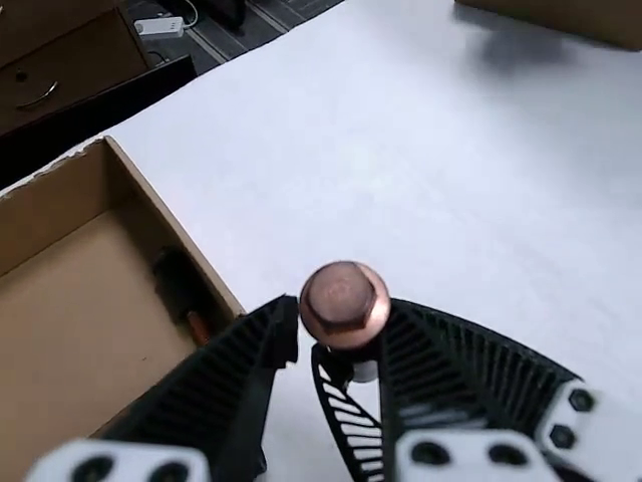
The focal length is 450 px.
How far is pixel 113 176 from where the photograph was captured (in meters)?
0.297

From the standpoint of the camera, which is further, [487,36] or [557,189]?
[487,36]

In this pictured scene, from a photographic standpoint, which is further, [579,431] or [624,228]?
[624,228]

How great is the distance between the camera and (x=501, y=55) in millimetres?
362

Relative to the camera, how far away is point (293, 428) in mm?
234

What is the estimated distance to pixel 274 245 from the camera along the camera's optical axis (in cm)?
29.1

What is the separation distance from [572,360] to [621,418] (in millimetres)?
146

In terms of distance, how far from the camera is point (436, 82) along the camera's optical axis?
0.353 m

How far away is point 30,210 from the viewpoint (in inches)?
10.86

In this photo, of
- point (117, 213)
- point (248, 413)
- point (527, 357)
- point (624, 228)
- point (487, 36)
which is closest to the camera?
point (248, 413)

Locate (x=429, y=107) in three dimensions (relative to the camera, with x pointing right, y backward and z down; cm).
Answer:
(8.1, -34.0, -9.9)

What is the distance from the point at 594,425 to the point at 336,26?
0.371m

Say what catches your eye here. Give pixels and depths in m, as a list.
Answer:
- copper-coloured hex-head bolt (345, 300): 0.124 m

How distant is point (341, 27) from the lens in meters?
0.394

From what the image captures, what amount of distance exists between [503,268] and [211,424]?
8.83 inches

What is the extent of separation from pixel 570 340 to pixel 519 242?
0.063 meters

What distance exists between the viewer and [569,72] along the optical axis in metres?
0.346

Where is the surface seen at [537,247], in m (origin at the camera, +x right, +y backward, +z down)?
(0.130, -0.274, 0.004)
